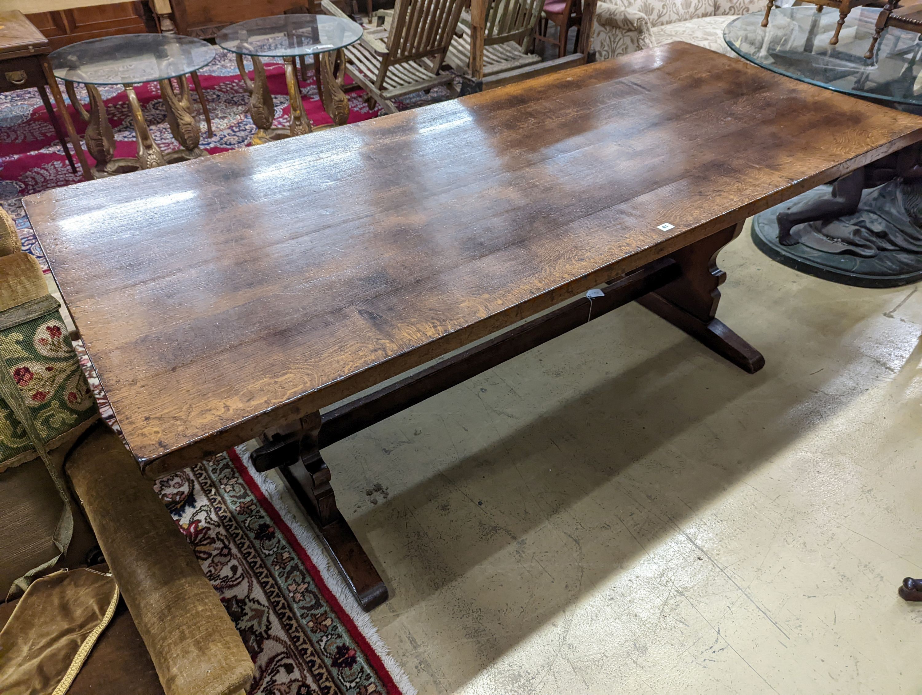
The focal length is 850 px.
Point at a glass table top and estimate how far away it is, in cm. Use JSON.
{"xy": [130, 58], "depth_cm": 301.3}
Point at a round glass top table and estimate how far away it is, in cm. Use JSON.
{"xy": [129, 73], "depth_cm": 289.0}
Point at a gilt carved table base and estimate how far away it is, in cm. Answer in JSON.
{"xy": [146, 142], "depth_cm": 308.6}
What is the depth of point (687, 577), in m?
1.974
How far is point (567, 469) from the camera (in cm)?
217.6
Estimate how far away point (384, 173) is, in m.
1.958
